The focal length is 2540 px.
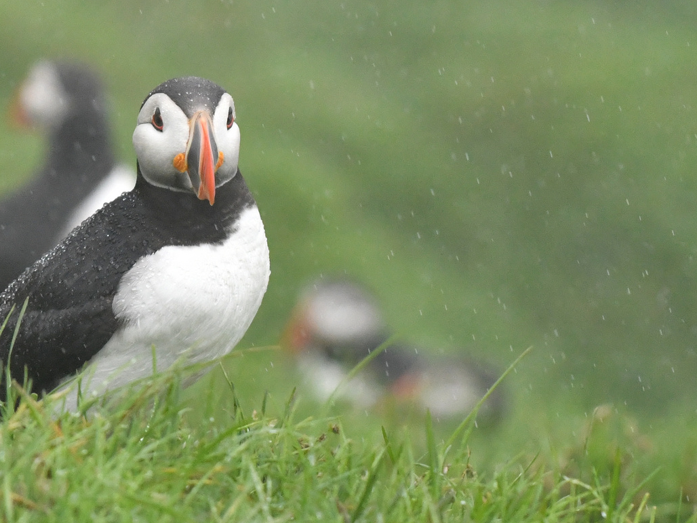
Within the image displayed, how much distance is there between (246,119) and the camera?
83.6 ft

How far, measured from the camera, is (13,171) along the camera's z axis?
21.5 meters

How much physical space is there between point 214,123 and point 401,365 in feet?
36.1

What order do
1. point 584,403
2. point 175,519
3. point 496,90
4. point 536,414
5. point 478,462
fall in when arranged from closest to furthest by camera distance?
point 175,519, point 478,462, point 536,414, point 584,403, point 496,90

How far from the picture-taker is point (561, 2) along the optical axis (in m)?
29.2

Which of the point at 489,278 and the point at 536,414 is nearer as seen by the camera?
the point at 536,414

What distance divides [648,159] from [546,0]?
5893 millimetres

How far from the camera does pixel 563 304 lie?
23.1 m

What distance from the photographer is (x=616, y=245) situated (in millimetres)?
23171

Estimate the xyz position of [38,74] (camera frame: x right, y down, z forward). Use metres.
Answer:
(-1.77, -1.07, 14.53)

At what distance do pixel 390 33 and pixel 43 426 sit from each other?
77.6ft

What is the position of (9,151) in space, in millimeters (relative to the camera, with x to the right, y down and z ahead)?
(-2924, -948, 21953)

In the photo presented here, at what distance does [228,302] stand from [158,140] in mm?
479

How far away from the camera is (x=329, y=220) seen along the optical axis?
22.3 meters

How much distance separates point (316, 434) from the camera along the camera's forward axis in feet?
20.1

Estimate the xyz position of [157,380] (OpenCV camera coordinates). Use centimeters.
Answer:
(-45, 28, 597)

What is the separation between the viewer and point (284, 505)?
550 cm

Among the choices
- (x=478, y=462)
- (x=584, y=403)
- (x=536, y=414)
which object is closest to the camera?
(x=478, y=462)

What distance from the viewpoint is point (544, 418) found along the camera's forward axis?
1240cm

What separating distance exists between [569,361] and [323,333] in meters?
4.47

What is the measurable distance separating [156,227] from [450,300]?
16.6 metres

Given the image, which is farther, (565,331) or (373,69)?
(373,69)
